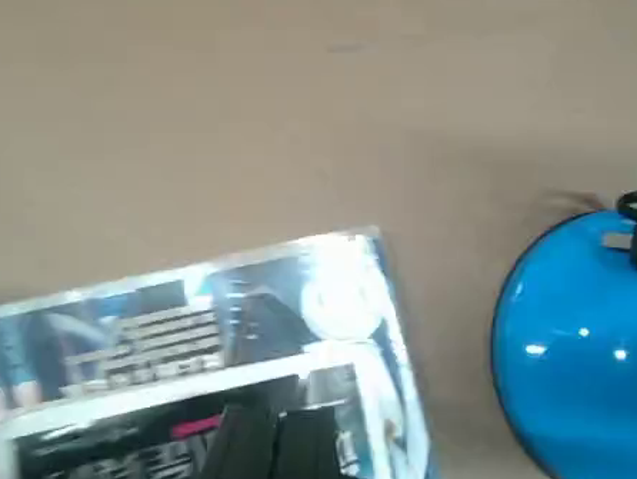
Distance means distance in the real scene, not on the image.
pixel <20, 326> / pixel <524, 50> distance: 26cm
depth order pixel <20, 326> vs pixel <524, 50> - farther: Pixel <524, 50>
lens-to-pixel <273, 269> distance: 23cm
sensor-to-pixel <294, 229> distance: 24cm
